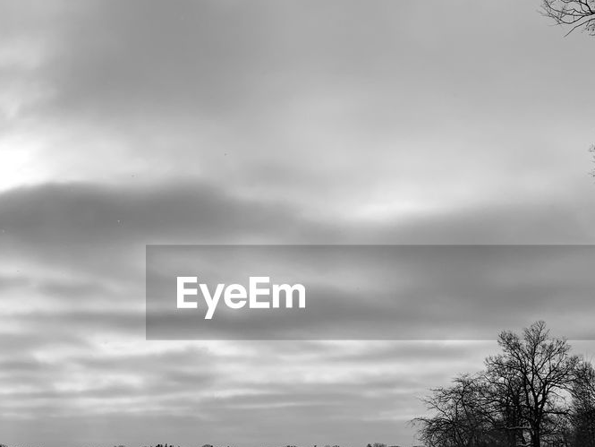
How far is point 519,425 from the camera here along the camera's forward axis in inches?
1890

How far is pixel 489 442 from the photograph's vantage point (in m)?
37.7

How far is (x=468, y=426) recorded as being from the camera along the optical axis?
122 feet

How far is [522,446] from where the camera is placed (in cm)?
5021

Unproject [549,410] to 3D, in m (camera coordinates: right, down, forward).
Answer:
(16.37, 12.06, 45.75)

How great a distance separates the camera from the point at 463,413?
39118 mm

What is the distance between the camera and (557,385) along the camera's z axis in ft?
155

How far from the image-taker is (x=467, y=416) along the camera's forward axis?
37969 millimetres

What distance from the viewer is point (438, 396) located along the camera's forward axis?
1615 inches

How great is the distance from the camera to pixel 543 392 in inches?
1868
